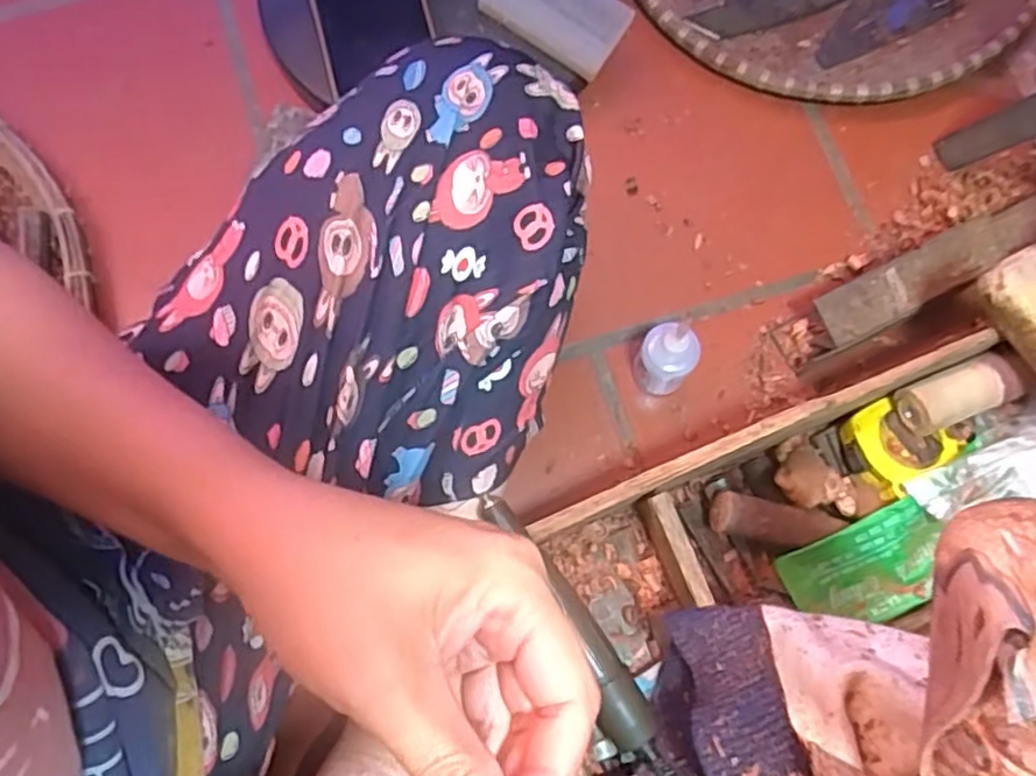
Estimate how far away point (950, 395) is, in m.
0.42
